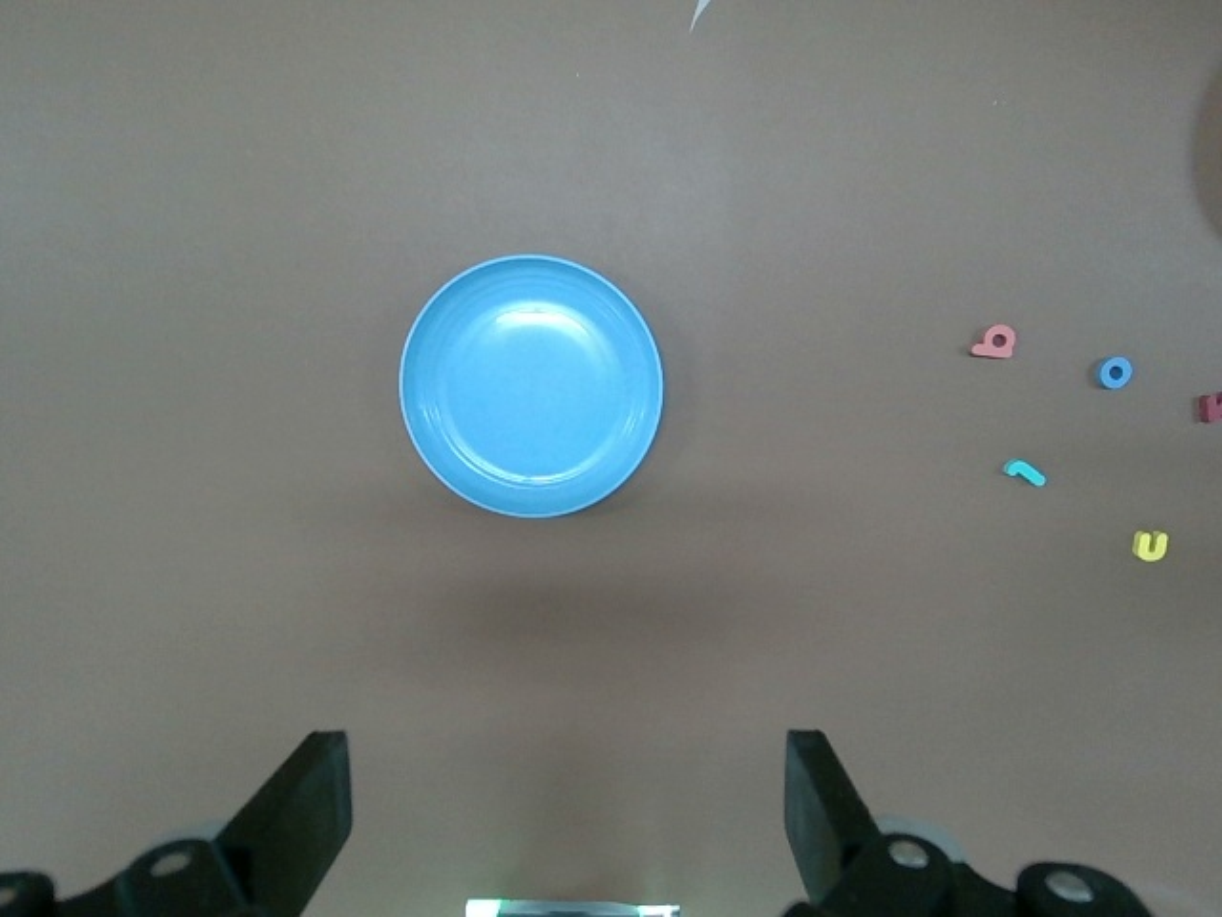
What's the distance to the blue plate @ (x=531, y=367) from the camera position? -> Roughly 571 mm
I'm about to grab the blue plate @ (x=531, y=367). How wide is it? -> Roughly 196 mm
